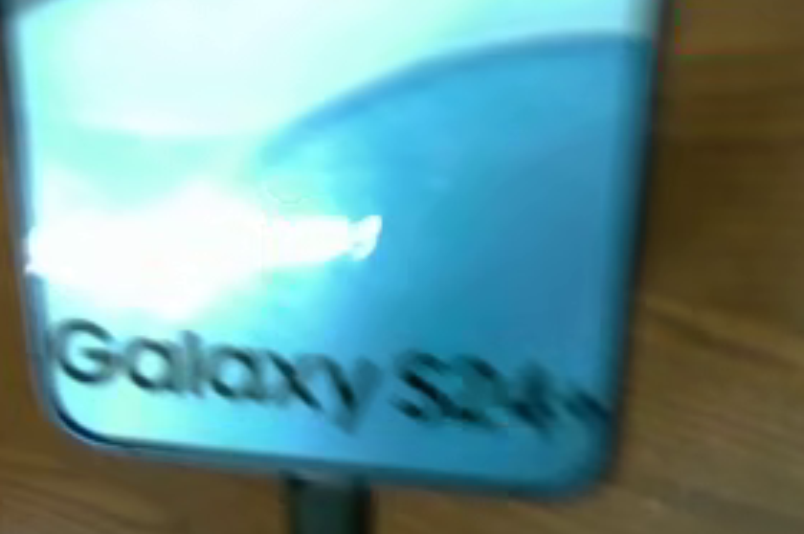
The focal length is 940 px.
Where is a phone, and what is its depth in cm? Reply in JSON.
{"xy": [331, 61], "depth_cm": 10.3}
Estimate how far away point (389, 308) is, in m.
0.112
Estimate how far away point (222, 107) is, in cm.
10.7
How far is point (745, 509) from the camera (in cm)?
36.6
